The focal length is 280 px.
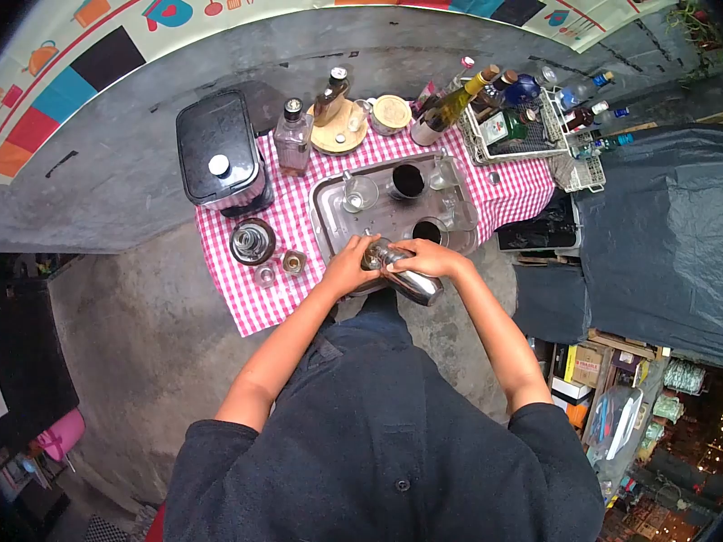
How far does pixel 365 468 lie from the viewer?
0.589 ft

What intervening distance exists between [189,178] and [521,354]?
588 millimetres

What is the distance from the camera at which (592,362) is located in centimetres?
99.0

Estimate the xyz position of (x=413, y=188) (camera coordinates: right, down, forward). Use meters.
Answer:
(0.119, -0.192, 0.618)

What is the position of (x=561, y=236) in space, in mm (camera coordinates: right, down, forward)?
(931, -164, 1049)

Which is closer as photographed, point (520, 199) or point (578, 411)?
point (520, 199)

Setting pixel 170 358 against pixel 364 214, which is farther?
pixel 170 358

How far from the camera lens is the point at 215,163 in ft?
1.188

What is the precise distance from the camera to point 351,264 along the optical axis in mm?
535

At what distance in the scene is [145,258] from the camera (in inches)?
45.31

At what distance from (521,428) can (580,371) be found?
1287 millimetres

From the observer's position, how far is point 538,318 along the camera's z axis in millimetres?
1394

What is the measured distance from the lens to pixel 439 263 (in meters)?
0.460

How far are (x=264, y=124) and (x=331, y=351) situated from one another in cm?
56.7

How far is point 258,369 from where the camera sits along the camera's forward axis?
14.76 inches

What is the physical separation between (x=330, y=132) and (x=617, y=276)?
127.9cm

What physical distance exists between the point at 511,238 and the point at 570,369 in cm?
81.6

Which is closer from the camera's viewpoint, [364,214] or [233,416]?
[233,416]

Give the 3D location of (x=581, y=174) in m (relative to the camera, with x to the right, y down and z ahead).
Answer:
(0.883, -0.394, 0.812)

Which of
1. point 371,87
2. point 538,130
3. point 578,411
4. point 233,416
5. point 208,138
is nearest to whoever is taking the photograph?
point 233,416

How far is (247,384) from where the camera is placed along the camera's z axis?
13.69 inches

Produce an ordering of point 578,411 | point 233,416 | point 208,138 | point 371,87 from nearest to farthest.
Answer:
point 233,416, point 208,138, point 371,87, point 578,411

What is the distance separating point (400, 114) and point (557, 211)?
33.92 inches
